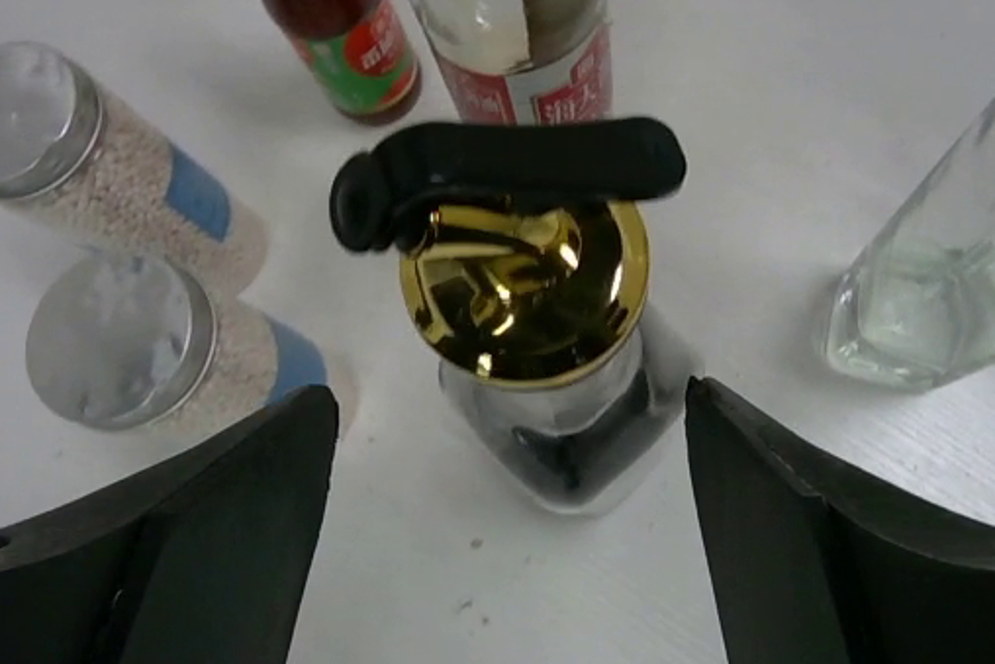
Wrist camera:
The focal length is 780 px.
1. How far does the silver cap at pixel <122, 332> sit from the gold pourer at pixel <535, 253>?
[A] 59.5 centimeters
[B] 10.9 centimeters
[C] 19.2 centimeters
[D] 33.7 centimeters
C
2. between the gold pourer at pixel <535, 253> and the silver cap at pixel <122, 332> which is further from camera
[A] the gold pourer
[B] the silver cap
B
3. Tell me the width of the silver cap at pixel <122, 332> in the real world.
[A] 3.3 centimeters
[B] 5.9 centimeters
B
